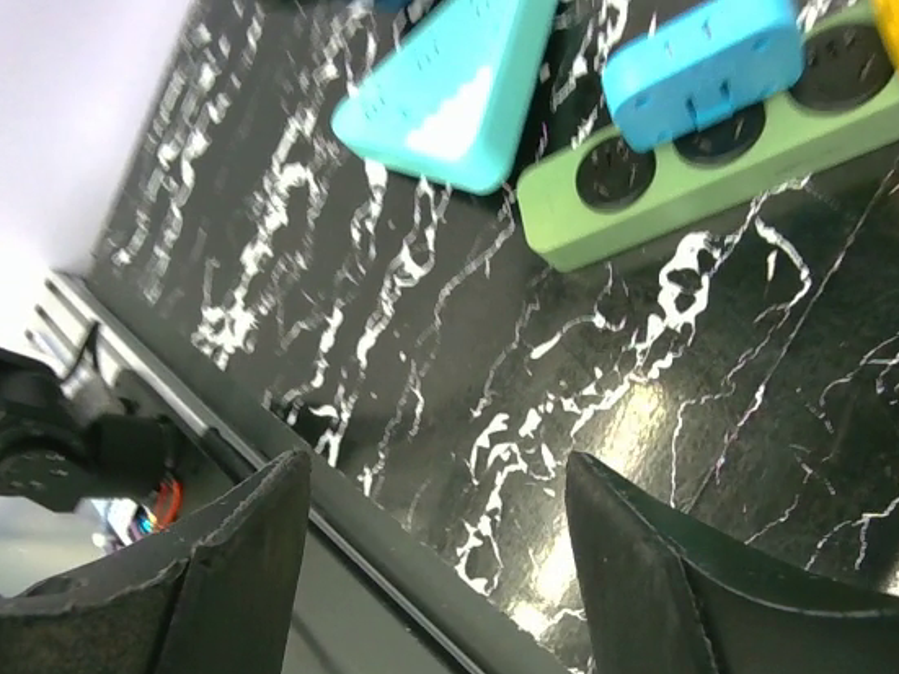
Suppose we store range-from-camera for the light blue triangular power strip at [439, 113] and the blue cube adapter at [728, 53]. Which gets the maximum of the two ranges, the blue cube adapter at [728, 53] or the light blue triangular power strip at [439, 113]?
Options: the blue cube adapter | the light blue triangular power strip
the light blue triangular power strip
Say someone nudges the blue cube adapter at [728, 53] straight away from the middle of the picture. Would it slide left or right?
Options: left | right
right
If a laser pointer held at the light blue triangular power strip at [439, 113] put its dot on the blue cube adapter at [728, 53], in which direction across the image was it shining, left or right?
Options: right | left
right
